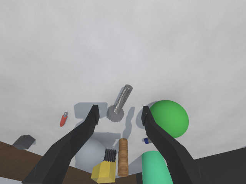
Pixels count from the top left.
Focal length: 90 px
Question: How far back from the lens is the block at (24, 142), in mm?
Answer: about 209mm

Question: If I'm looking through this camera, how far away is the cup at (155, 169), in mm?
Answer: about 223mm

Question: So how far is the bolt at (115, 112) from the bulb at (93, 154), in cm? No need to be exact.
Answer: about 11cm

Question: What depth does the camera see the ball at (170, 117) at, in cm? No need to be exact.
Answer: about 12cm

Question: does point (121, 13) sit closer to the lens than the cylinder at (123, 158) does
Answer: yes

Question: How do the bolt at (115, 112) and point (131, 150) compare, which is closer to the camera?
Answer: the bolt at (115, 112)

